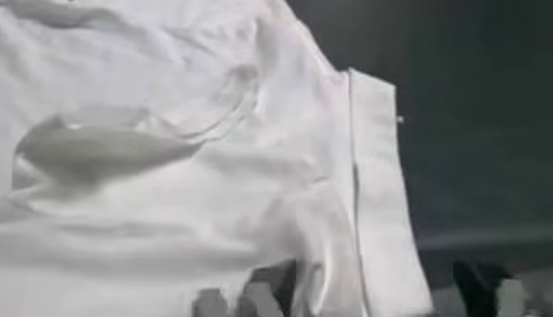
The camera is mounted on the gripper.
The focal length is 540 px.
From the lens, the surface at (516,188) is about 30 centimetres away.
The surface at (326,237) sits 26 centimetres from the camera.
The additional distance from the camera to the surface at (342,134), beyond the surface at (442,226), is 5 centimetres.
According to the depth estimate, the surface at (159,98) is 37 centimetres from the camera.
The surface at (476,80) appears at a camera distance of 39 centimetres.
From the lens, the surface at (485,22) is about 45 centimetres away.
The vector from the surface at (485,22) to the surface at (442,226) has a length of 24 centimetres.
